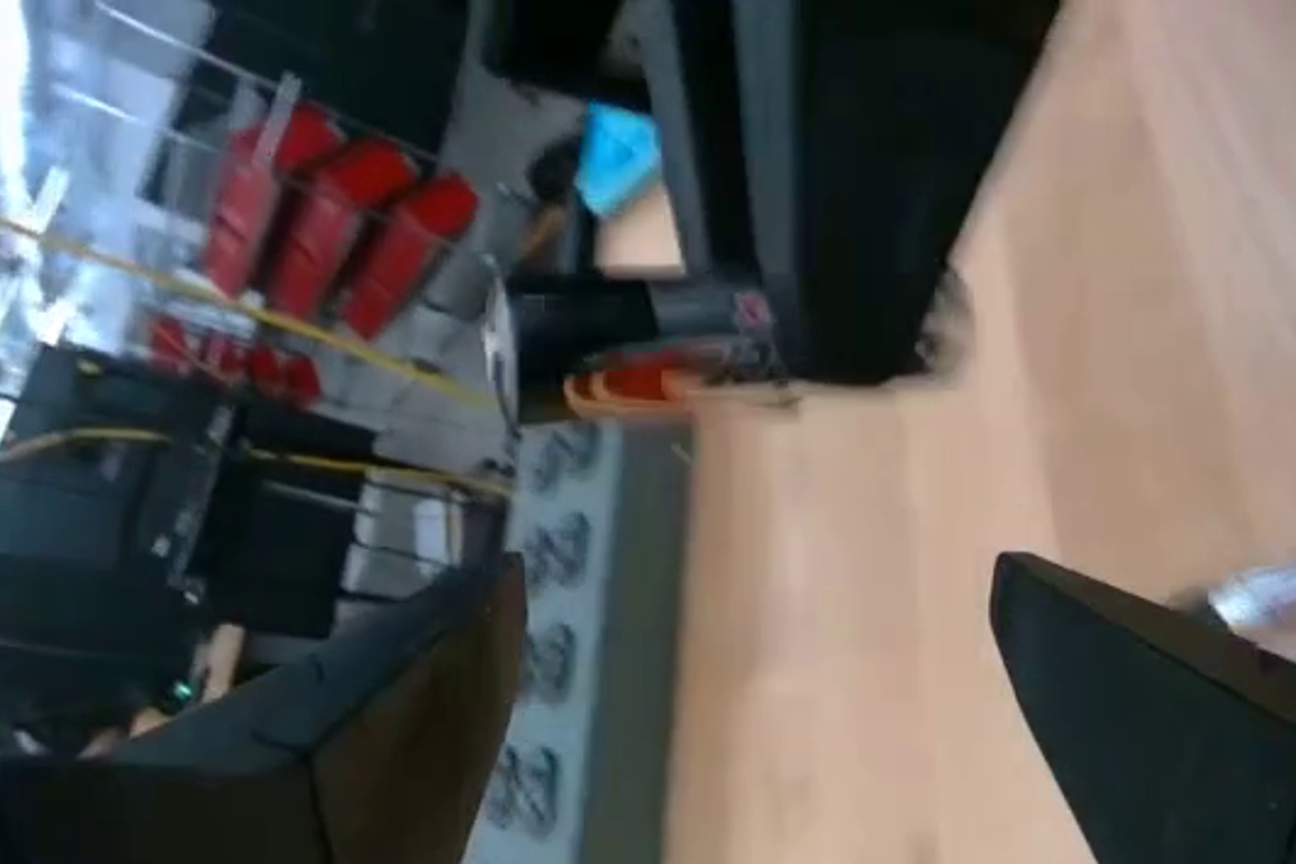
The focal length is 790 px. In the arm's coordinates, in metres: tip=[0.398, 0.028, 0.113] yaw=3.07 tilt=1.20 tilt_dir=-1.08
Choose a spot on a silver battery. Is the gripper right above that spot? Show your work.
Silver battery: pixel (1272, 596)
Spot straight below the gripper: (1204, 707)
Gap right in the picture ≈ 0.022 m
Gap up in the picture ≈ 0.017 m
Picture right, in the arm's axes = (cos(yaw), sin(yaw)) = (cos(3.07), sin(3.07)) = (-0.997, 0.072)
Picture up, in the arm's axes = (-sin(yaw), cos(yaw)) = (-0.072, -0.997)
Move = gap right · picture right + gap up · picture up = 0.022 · (-0.997, 0.072) + 0.017 · (-0.072, -0.997) = (-0.023, -0.015) m
Goal = tip + move = (0.398, 0.028) + (-0.023, -0.015) = (0.375, 0.013) m
Length of the move = √((-0.023)² + (-0.015)²) = 0.027 m
Lined up (within 0.02 m)? 0.027 ≥ 0.02, so no
